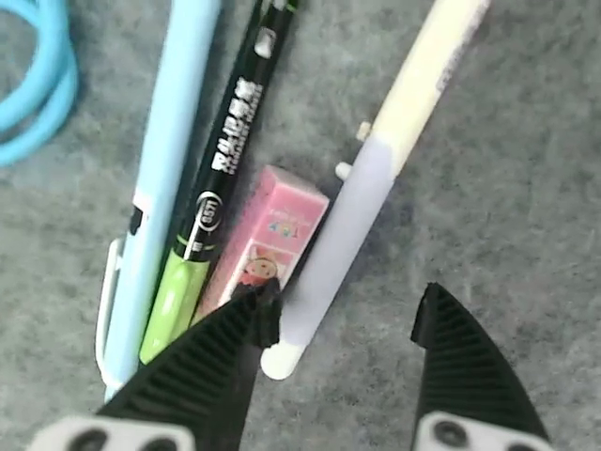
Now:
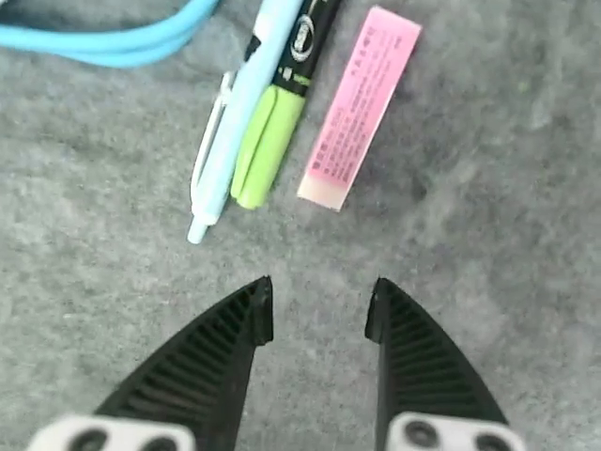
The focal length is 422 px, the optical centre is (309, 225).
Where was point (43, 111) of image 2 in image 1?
out of view
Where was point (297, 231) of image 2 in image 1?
hidden
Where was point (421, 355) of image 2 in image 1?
on the gripper
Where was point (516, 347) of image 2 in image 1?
out of view
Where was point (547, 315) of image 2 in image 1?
out of view
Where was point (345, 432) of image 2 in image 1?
out of view
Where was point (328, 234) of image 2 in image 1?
hidden
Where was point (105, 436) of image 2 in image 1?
on the gripper
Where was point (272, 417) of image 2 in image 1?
out of view
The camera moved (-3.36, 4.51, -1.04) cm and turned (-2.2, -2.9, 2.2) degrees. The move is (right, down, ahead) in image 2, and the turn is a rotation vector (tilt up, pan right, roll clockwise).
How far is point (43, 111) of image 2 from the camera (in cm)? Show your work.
Same point in image 1: out of view, so can't triangulate
Depth by eye ≈ 14.4 cm
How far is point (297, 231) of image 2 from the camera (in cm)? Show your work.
Same point in image 1: hidden, so can't triangulate
Depth by eye ≈ 15.8 cm
